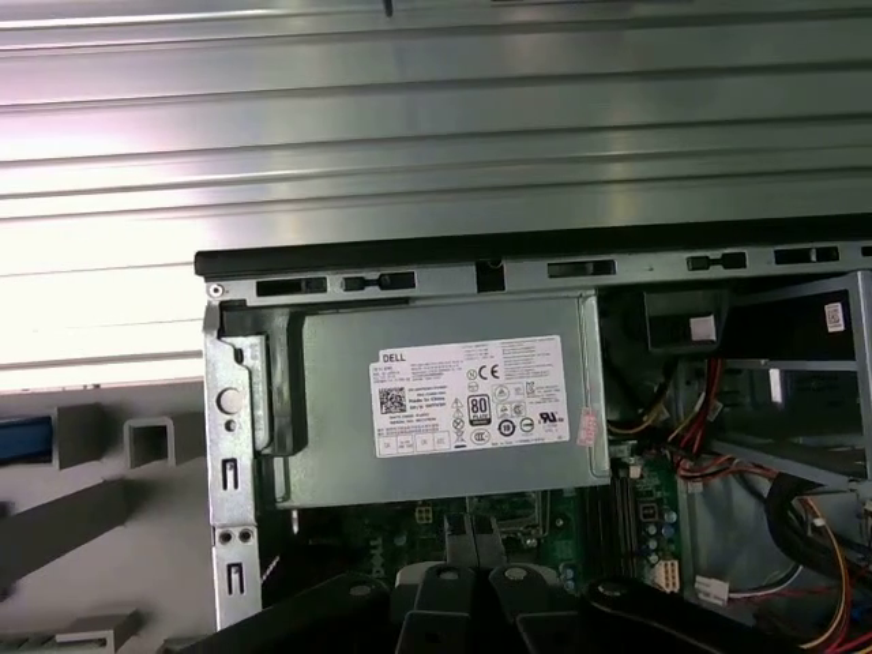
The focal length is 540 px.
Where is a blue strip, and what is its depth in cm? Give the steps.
Location: (21, 436)
Opposite edges: (25, 420), (28, 462)
Span in pixels = sqrt((28 - 25)**2 + (462 - 420)**2) = 42 px
Real span ~ 2.4 cm
Distance from the camera = focal length * real span / span in pixels = 540 * 2.4 / 42 = 30.9 cm
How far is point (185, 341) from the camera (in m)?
0.370
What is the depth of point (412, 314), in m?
0.214
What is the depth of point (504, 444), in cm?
21.4
